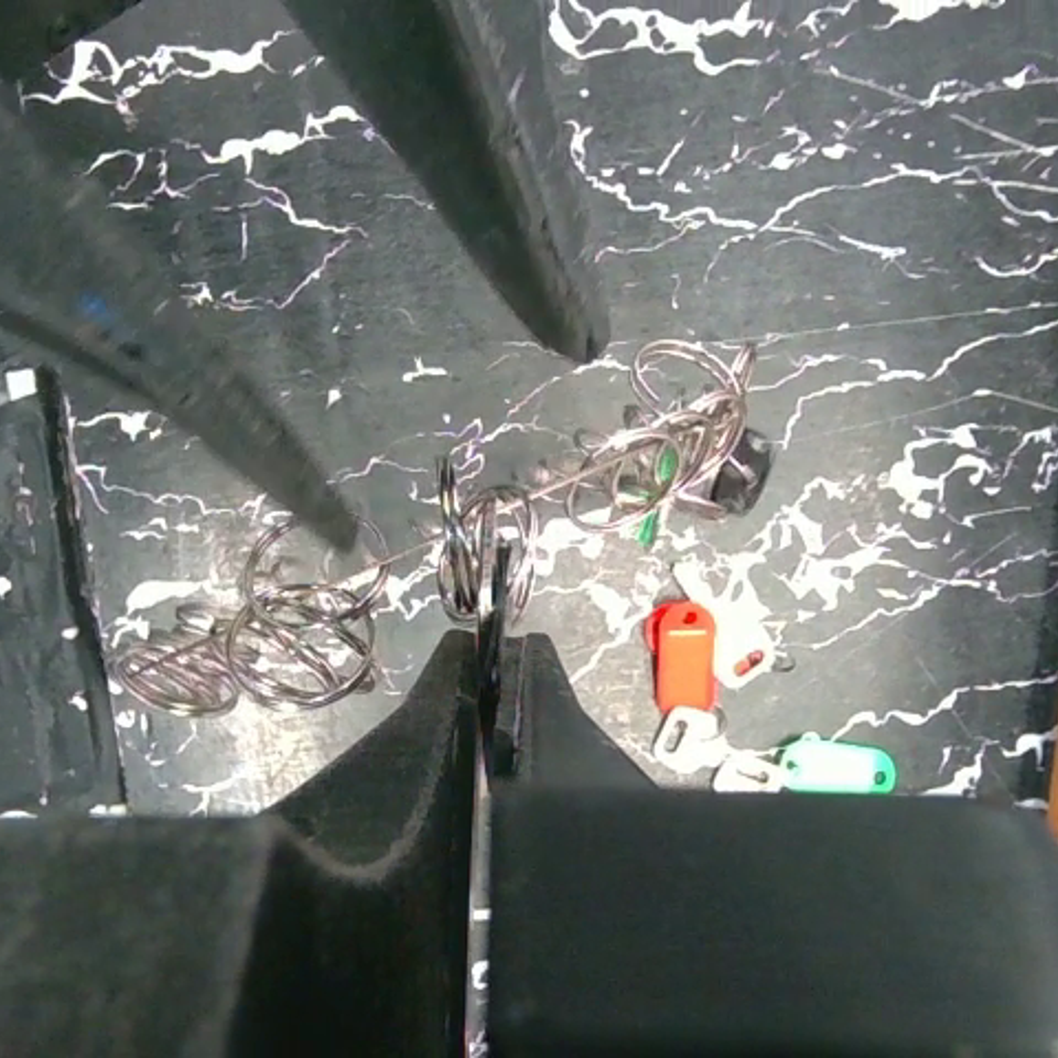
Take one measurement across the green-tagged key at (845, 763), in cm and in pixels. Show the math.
Actual span ≈ 4.6 cm
Edge pixels: (779, 763), (893, 763)
Span in the image = 893 − 779 = 114 px
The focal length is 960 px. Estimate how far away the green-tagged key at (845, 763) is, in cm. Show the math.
Depth = focal length × actual span ÷ span in the image = 960 × 4.6 ÷ 114 = 38.7 cm
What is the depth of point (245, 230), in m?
0.355
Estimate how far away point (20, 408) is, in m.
0.350
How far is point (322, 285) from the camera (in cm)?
35.8
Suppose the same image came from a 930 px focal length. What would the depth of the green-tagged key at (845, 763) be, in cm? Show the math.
Depth = focal length × actual span ÷ span in the image = 930 × 4.6 ÷ 114 = 37.5 cm
